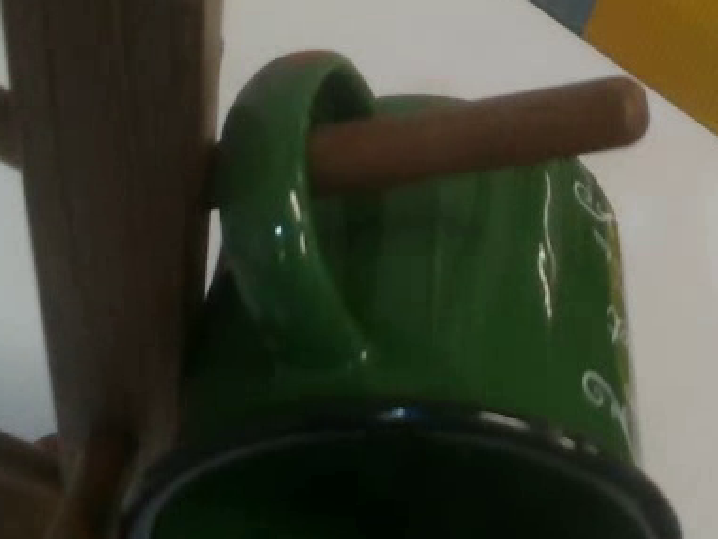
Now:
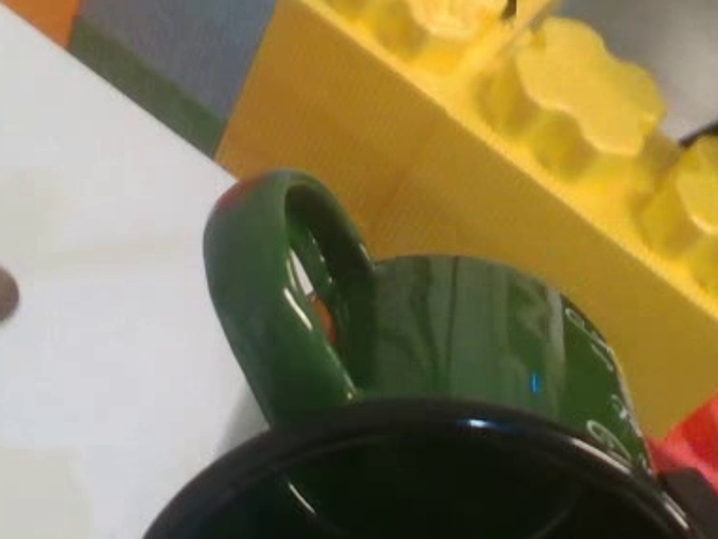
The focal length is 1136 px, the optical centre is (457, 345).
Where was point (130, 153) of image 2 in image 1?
[524, 49]
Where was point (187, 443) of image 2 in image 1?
hidden
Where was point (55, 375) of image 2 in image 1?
hidden
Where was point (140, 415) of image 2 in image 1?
hidden
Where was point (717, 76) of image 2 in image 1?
out of view
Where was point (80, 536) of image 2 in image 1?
hidden
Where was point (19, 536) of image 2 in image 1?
hidden
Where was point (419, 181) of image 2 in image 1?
out of view
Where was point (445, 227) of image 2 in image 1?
out of view
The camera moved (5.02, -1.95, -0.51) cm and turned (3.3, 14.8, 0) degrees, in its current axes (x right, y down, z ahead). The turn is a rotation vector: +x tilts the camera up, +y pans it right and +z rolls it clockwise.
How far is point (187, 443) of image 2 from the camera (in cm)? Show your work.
Same point in image 1: hidden, so can't triangulate
Estimated depth ≈ 50.9 cm
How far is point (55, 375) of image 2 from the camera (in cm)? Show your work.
Same point in image 1: hidden, so can't triangulate
Estimated depth ≈ 49.9 cm
